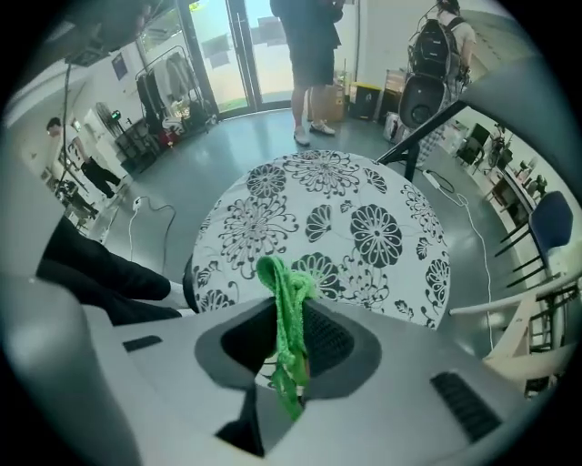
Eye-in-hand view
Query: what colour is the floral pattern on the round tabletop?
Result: Black on white
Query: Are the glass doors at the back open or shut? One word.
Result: Shut
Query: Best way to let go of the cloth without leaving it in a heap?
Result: Lower it slowly, then open the jaws
Query: closer one? the green cloth at (x=285, y=308) / the seat at (x=337, y=232)
Reply in plain English.
Result: I'd say the green cloth.
